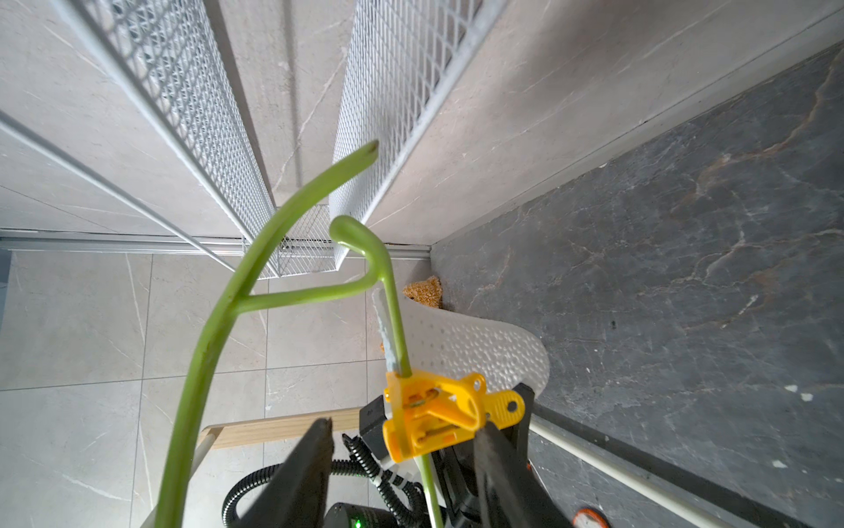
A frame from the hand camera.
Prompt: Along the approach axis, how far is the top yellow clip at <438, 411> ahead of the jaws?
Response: 24 millimetres.

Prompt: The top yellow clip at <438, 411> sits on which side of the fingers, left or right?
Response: Right.

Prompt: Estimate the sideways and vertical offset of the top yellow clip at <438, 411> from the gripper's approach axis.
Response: Right by 13 millimetres, then down by 21 millimetres.

